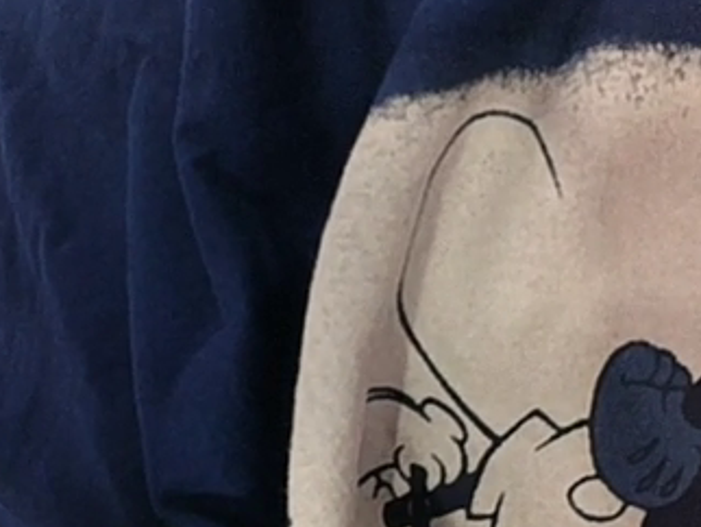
Let me know the depth of the spot at <25, 497>. Answer: Approximately 0.218 m
Does the camera see the spot at <584, 295> from a shorter distance than the spot at <18, 268>? Answer: Yes
How far is the spot at <584, 295> from the spot at <416, 216>? Answer: Approximately 0.029 m
Which one is more in the foreground, the spot at <469, 88> or the spot at <142, 18>? Answer: The spot at <469, 88>
I'd like the distance from the camera to the spot at <416, 216>. Answer: Approximately 0.117 m
Depth estimate for the spot at <421, 499>, please. Answer: Approximately 0.119 m
